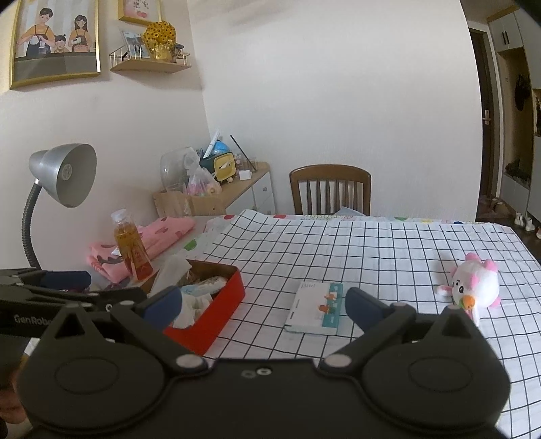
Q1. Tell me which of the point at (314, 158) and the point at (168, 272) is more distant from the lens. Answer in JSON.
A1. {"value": "point at (314, 158)"}

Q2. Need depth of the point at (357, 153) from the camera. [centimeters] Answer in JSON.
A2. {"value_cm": 125.5}

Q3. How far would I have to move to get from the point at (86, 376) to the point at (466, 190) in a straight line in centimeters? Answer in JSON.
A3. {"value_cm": 163.8}

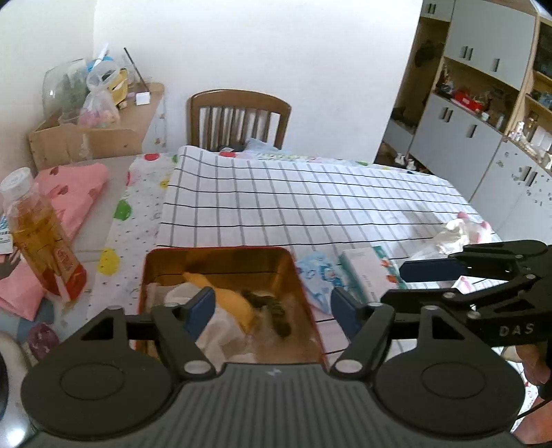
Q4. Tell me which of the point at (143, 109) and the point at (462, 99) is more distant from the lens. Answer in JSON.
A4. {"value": "point at (462, 99)"}

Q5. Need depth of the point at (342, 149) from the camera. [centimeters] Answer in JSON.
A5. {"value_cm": 148.2}

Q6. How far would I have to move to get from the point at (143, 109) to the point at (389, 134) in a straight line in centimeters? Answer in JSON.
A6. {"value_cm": 298.3}

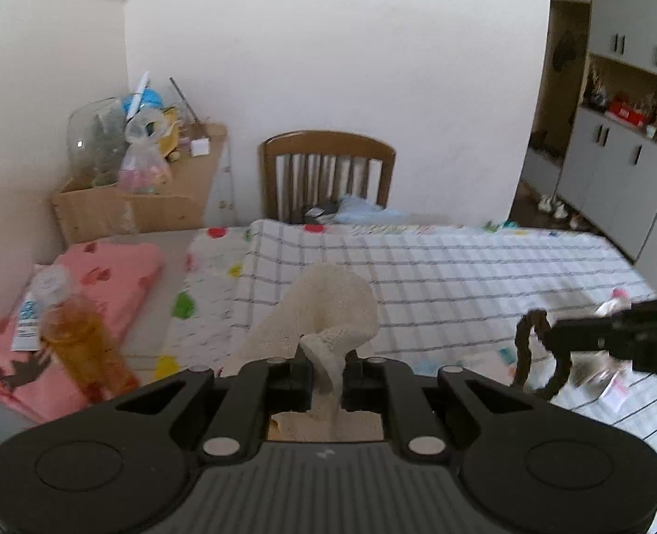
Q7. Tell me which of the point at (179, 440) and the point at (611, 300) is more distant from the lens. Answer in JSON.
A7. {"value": "point at (611, 300)"}

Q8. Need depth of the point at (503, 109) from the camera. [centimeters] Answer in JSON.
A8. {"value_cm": 123.8}

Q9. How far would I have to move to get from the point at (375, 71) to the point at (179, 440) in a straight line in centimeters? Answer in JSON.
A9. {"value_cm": 128.0}

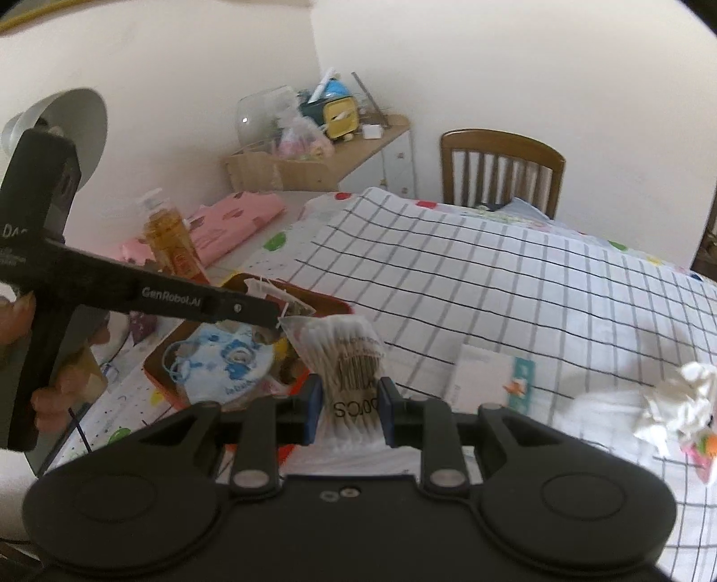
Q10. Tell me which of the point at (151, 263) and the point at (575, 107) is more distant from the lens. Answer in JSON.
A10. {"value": "point at (575, 107)"}

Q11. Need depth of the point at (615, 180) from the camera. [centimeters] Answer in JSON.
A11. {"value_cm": 85.9}

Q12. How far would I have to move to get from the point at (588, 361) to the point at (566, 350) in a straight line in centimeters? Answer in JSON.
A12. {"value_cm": 3.1}

